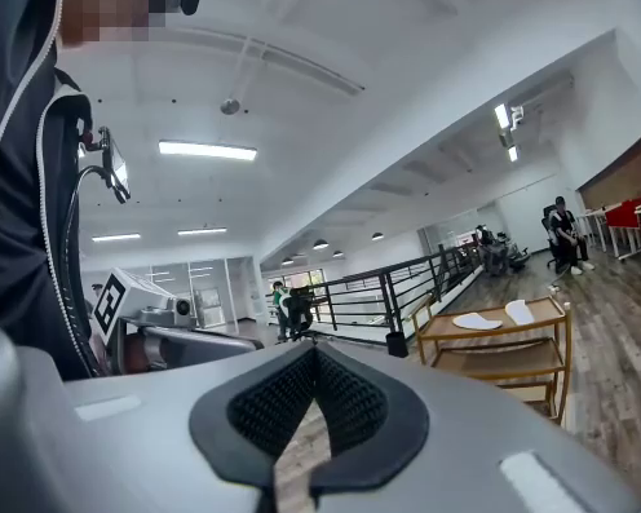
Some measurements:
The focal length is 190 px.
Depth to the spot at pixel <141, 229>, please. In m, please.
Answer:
4.23
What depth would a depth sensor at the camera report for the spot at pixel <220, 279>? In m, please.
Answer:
5.31
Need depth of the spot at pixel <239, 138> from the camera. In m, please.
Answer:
2.84
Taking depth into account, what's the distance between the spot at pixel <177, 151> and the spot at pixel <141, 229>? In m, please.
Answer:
4.16
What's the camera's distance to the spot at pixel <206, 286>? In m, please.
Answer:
5.07
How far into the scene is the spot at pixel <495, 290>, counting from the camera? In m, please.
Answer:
2.99
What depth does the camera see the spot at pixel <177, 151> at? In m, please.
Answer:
1.77
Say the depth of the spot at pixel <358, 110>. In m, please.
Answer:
2.32
